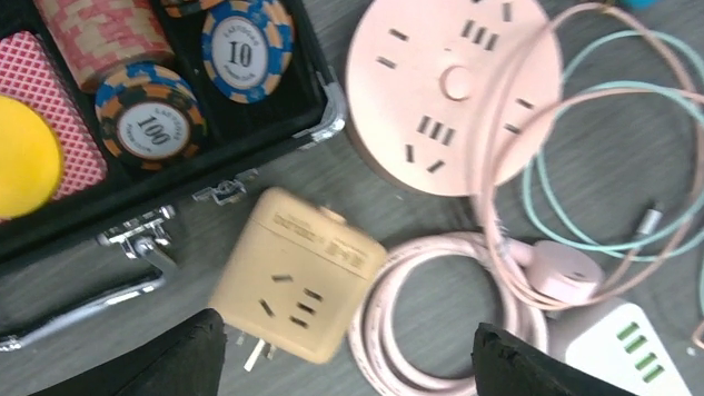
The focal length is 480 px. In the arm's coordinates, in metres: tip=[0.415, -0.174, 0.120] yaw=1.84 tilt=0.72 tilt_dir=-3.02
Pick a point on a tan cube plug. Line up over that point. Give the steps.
Tan cube plug: pixel (294, 291)
Going straight down, the gripper lands at: (336, 294)
Offset right in the image: about -0.017 m
Offset up in the image: about 0.002 m
Image right, in the arm's axes = (cos(yaw), sin(yaw)) = (cos(1.84), sin(1.84)) = (-0.266, 0.964)
Image up, in the arm's axes = (-sin(yaw), cos(yaw)) = (-0.964, -0.266)
Move = offset right * image right + offset up * image up = -0.017 * (-0.266, 0.964) + 0.002 * (-0.964, -0.266) = (0.003, -0.017) m
Target = tip + move = (0.415, -0.174) + (0.003, -0.017) = (0.418, -0.191) m
Length of the move = sqrt(0.003^2 + (-0.017)^2) = 0.017 m
Lined up already (within 0.02 m)? 0.017 < 0.02, so yes
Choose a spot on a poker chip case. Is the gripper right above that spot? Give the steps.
Poker chip case: pixel (110, 200)
Going straight down, the gripper lands at: (336, 294)
Offset right in the image: about -0.089 m
Offset up in the image: about 0.038 m
Image right, in the arm's axes = (cos(yaw), sin(yaw)) = (cos(1.84), sin(1.84)) = (-0.266, 0.964)
Image up, in the arm's axes = (-sin(yaw), cos(yaw)) = (-0.964, -0.266)
Move = offset right * image right + offset up * image up = -0.089 * (-0.266, 0.964) + 0.038 * (-0.964, -0.266) = (-0.013, -0.096) m
Target = tip + move = (0.415, -0.174) + (-0.013, -0.096) = (0.402, -0.270) m
Length of the move = sqrt((-0.013)^2 + (-0.096)^2) = 0.097 m
Lined up (within 0.02 m)? 0.097 >= 0.02, so no
